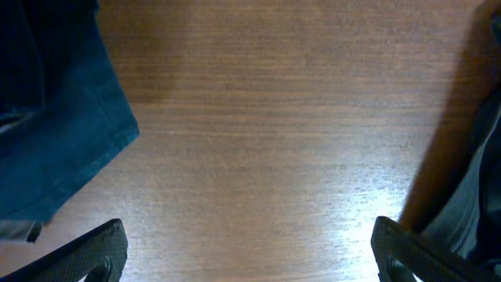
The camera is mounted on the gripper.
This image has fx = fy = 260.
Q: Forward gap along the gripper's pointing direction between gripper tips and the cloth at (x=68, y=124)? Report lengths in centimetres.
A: Around 4.1 centimetres to go.
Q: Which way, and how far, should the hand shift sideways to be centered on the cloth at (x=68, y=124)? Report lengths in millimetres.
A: Just about 87 millimetres to the left.
